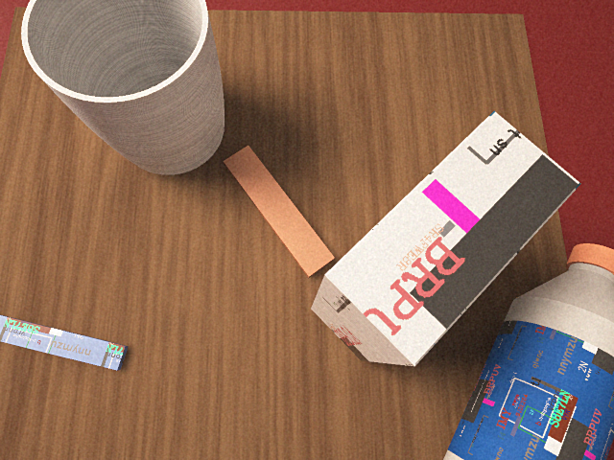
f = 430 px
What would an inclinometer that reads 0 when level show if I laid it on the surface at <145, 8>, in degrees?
88

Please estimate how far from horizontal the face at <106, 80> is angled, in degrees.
84

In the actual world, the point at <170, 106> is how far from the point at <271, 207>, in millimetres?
101

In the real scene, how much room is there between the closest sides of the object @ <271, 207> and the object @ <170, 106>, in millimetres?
11

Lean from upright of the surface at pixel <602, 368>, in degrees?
85

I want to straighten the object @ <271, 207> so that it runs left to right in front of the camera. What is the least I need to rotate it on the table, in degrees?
54

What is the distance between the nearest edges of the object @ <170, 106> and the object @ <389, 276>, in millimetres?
122

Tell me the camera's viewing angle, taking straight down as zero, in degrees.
16

